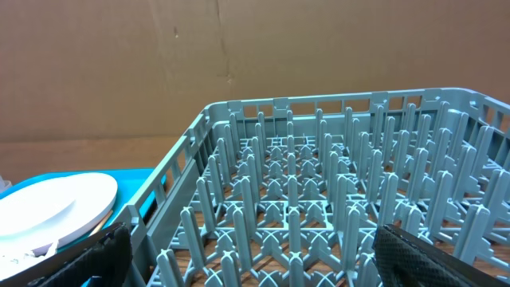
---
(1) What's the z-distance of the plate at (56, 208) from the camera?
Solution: Roughly 35 cm
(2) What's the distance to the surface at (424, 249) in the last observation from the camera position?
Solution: Roughly 7 cm
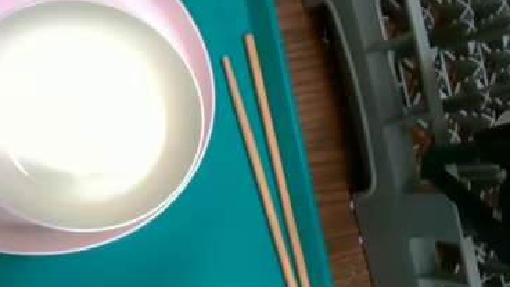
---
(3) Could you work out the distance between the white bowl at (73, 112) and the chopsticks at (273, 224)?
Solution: Roughly 15 cm
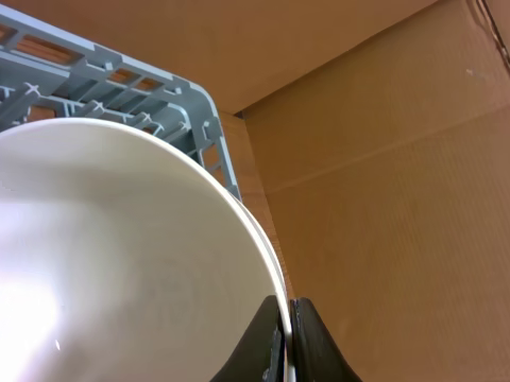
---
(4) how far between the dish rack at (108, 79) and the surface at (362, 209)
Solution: Roughly 44 cm
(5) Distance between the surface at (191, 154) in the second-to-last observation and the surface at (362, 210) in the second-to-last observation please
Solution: Roughly 14 cm
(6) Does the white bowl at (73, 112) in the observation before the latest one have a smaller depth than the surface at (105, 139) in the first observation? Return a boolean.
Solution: True
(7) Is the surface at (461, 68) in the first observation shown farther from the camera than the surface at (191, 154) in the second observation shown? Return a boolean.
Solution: True
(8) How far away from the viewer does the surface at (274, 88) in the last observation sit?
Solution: Roughly 65 cm
